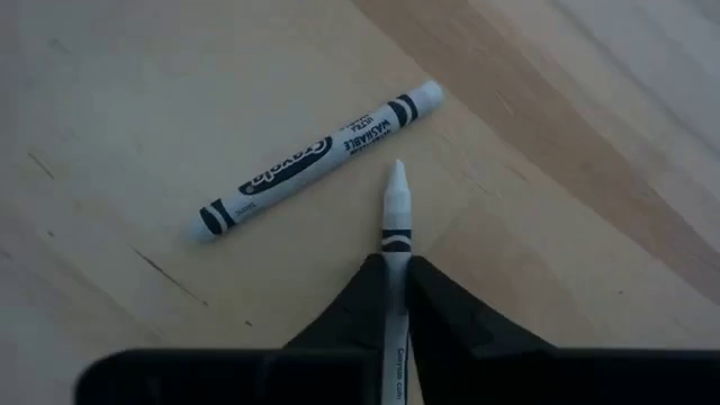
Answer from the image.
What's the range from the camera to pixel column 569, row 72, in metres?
Pixel column 569, row 72 sits about 0.105m away.
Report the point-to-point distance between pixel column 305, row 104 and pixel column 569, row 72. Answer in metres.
It's about 0.076m.
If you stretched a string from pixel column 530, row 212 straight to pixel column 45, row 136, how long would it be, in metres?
Looks like 0.125m.
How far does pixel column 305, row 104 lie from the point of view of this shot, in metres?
Estimated at 0.094m.
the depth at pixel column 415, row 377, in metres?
Maybe 0.097m.
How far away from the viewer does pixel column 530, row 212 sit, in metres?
The depth is 0.103m.
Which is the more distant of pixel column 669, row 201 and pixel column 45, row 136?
Pixel column 669, row 201, I'd say.
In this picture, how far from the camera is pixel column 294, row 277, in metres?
The depth is 0.094m.
